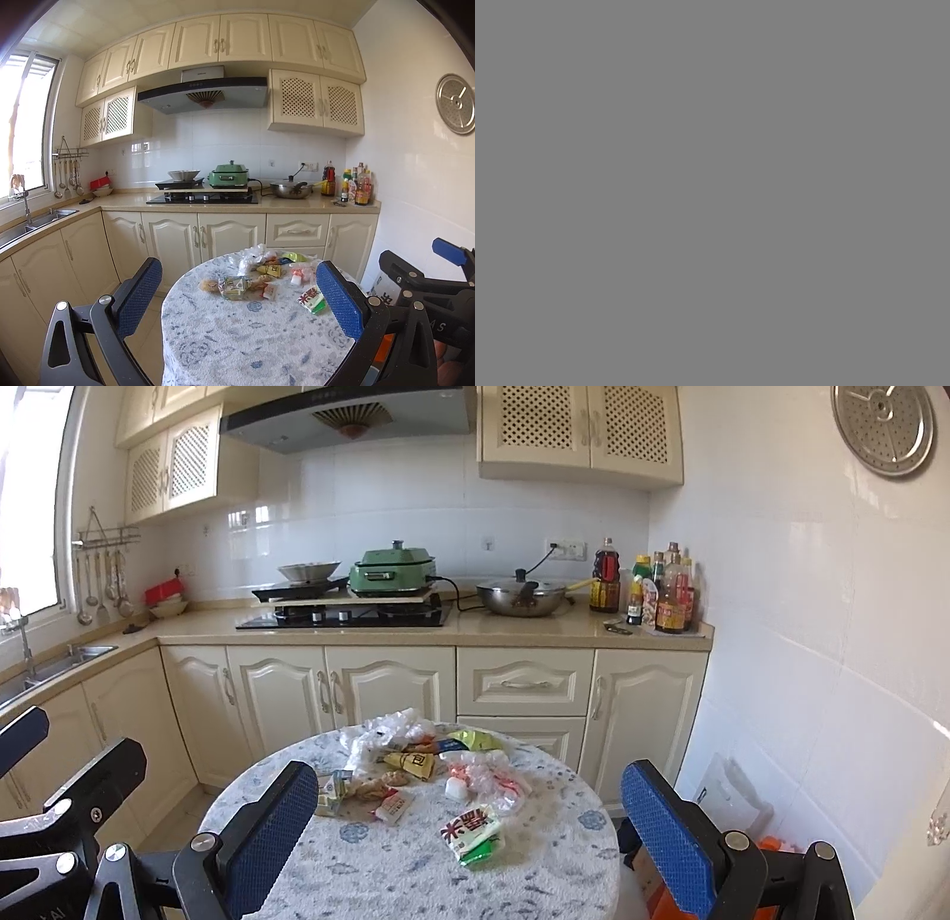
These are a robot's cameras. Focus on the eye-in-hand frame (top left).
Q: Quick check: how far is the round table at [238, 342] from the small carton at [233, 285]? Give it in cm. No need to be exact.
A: Approx. 17 centimetres.
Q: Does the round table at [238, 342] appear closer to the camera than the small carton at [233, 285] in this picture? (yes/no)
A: Yes.
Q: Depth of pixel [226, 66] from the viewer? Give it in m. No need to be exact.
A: Approx. 1.03 metres.
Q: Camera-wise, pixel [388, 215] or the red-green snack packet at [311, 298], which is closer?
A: The red-green snack packet at [311, 298].
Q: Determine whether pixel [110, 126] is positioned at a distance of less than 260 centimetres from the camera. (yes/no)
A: Yes.
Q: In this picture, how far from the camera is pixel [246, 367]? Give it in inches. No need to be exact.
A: Approx. 9 inches.
